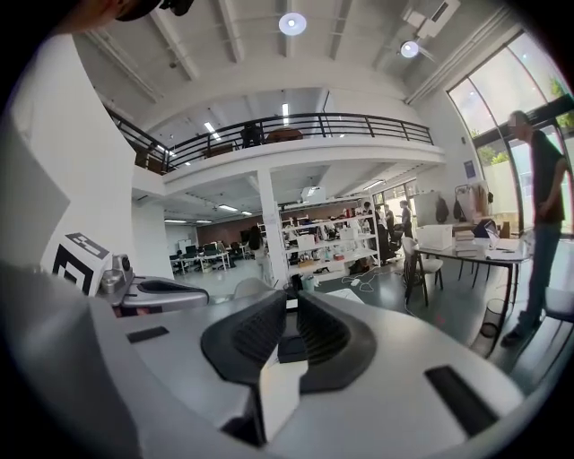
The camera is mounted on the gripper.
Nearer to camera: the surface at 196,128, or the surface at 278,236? the surface at 278,236
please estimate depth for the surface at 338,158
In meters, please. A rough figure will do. 2.4m
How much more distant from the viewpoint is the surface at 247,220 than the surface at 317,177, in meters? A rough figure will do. 2.5m
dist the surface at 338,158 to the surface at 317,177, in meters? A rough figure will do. 1.6m
